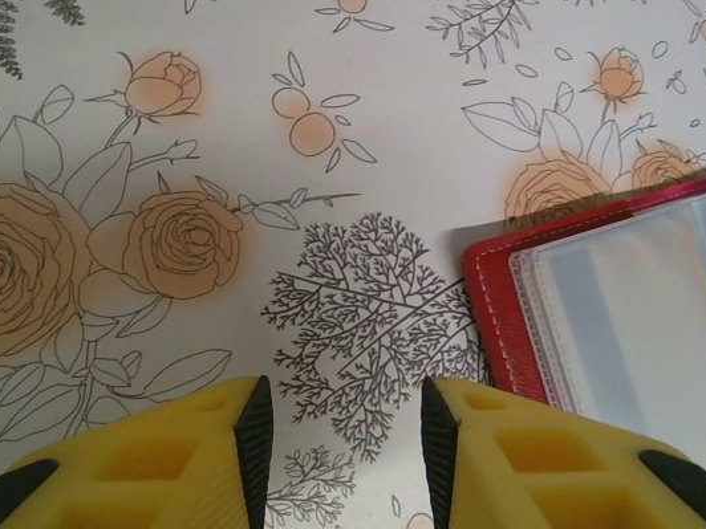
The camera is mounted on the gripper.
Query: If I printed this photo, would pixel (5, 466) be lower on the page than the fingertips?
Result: yes
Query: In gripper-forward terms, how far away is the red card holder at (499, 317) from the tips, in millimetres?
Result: 38 mm
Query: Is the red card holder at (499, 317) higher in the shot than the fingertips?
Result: yes
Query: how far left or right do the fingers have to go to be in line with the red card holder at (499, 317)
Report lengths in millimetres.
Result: 40 mm to the right
